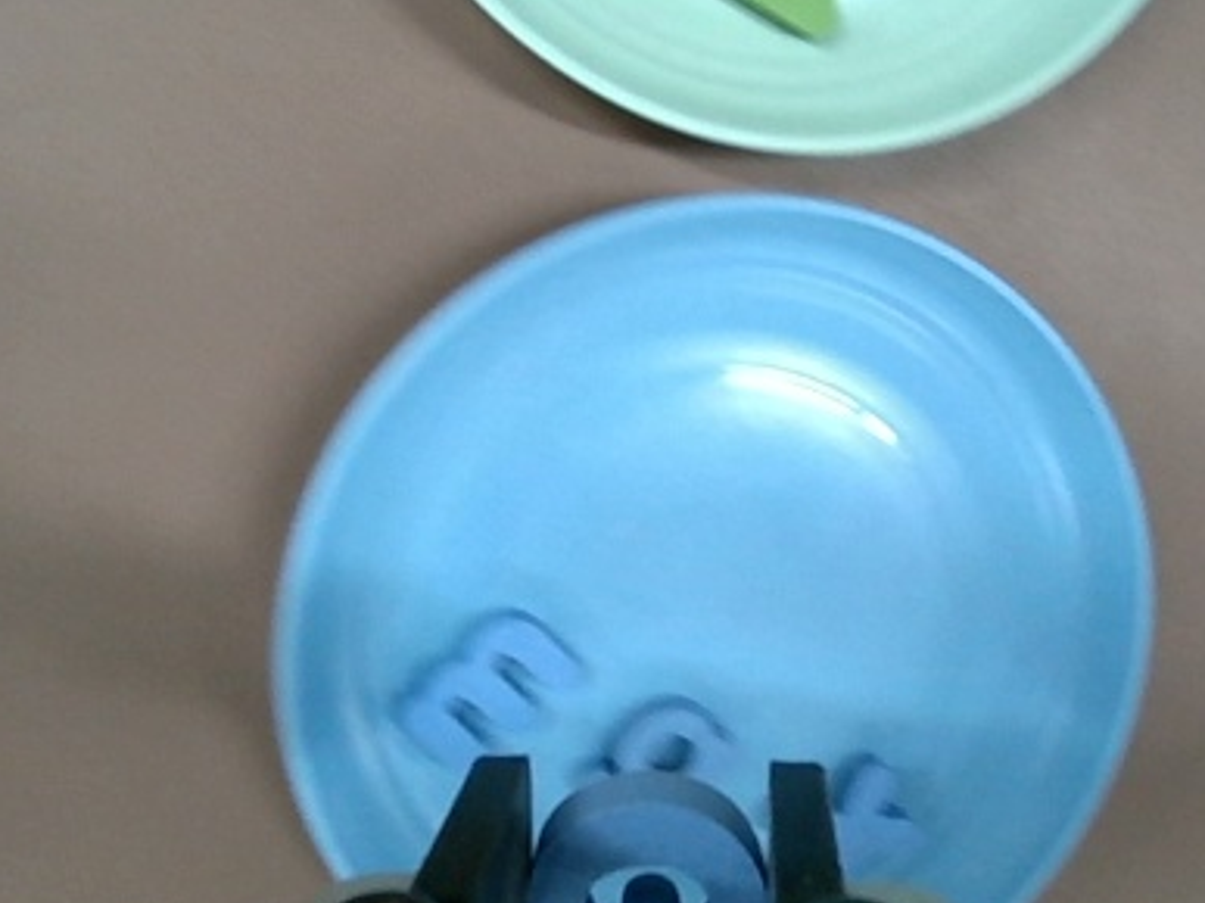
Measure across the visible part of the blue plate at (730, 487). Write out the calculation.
True size ~ 19.5 cm
Opposite edges: (300, 799), (1115, 432)
Size in pixels = sqrt((1115 - 300)**2 + (799 - 432)**2) = 894 px
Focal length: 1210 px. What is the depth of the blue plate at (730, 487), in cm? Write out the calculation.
Depth = focal length * true size / size in pixels = 1210 * 19.5 / 894 = 26.4 cm
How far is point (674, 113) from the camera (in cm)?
24.5
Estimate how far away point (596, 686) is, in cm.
28.0
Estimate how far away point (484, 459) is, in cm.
26.4
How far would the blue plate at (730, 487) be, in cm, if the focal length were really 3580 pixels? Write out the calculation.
Depth = focal length * true size / size in pixels = 3580 * 19.5 / 894 = 78.1 cm
